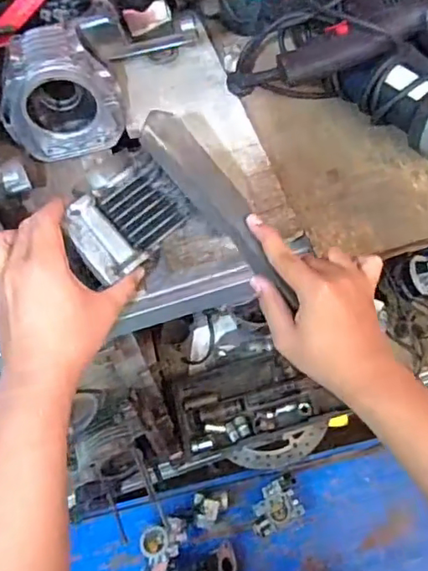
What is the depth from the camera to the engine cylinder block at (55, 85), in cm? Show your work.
Edges: (56, 24), (56, 162)
Physical size parallel to the image plane ≈ 16.4 cm
Apparent size = 162 - 24 = 138 px
Focal length ≈ 550 px
Distance = focal length × physical size / apparent size = 550 × 16.4 / 138 = 65.4 cm
